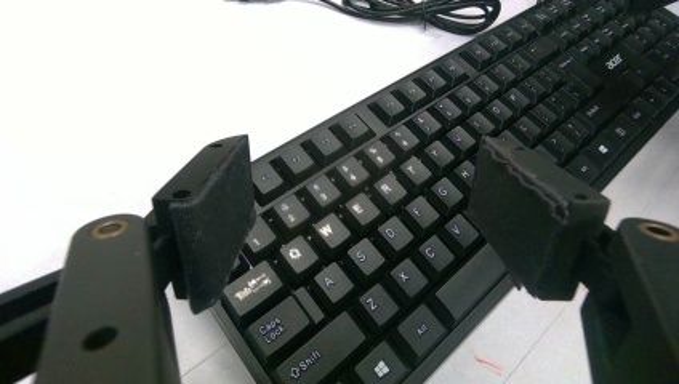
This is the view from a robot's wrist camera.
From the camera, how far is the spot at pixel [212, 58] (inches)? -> 9.2
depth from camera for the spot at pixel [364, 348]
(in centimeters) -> 14.3
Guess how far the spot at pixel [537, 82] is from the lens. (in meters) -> 0.228
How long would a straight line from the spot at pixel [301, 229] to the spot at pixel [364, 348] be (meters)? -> 0.058
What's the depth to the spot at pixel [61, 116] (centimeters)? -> 19.6
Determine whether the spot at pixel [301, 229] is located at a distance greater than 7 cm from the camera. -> yes
